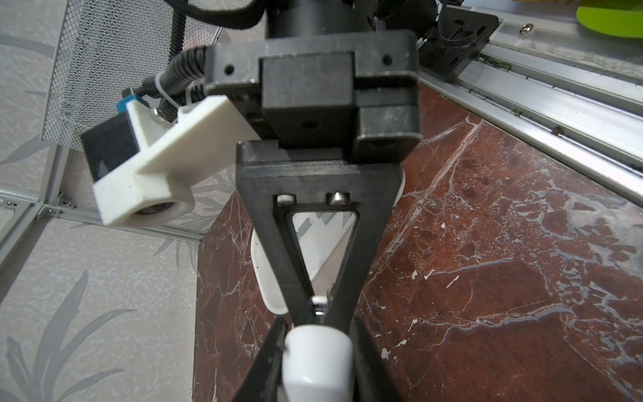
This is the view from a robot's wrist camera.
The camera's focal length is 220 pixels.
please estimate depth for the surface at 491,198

About 205 mm from the camera.

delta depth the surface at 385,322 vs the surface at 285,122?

I'd say 170 mm.

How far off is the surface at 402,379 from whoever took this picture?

The camera is 214 mm from the surface at 402,379.

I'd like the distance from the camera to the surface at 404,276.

About 241 mm from the camera.

